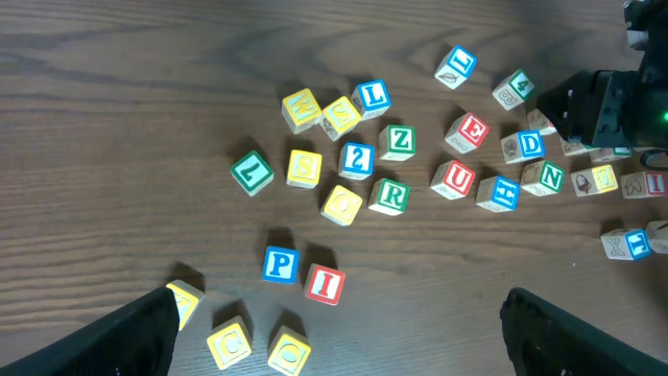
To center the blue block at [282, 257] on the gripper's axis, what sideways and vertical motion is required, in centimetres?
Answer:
Shift 5 cm to the left and 12 cm down.
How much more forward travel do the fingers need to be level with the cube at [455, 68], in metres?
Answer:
Approximately 0.33 m.
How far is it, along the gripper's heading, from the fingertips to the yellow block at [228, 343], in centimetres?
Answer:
I'd say 13 cm.
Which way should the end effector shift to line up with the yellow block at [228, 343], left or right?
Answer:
Looks like left.
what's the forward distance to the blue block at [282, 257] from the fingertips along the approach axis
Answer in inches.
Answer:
7 in along the approach axis.
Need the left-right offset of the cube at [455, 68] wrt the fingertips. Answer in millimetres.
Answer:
Estimate: 134 mm to the right.
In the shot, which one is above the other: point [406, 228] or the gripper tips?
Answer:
In the shot, point [406, 228] is above the gripper tips.
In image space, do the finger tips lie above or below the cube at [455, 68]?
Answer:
In the picture, the finger tips are below the cube at [455, 68].
